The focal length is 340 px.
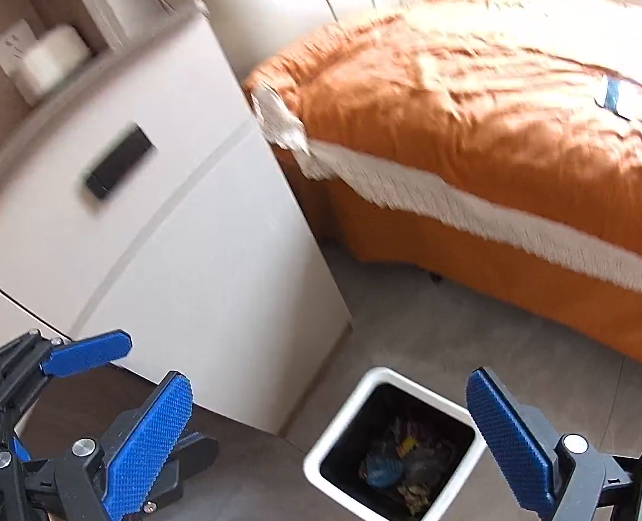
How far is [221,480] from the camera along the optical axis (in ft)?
2.32

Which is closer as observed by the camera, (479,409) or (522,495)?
(522,495)

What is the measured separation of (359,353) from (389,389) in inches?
12.79

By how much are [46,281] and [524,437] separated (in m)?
0.35

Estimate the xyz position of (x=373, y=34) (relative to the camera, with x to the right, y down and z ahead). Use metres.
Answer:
(0.121, -0.550, 0.687)

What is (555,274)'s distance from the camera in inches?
19.34

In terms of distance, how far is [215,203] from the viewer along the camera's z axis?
383 mm

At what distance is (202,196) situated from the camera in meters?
0.36

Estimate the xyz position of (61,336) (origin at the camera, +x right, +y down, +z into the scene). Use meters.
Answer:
(-0.259, 0.070, 0.260)

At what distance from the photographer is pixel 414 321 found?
0.83 metres

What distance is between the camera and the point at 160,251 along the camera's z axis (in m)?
0.34

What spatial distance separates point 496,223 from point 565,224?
0.11 meters

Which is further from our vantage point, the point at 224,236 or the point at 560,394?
the point at 560,394

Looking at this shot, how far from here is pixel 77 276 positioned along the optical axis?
26.4 centimetres

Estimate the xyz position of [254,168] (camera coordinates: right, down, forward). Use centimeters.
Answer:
(-8.4, -11.7, 41.6)

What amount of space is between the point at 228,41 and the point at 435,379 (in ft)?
2.77

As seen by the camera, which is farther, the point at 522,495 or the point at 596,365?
the point at 596,365

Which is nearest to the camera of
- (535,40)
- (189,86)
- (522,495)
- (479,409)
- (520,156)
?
(522,495)

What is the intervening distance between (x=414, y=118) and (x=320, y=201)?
0.34 meters

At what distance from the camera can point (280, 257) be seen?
51.6 centimetres

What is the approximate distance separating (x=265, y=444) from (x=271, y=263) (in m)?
0.51

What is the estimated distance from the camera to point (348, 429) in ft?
1.57

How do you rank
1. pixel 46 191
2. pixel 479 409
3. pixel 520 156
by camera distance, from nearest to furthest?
pixel 479 409, pixel 46 191, pixel 520 156
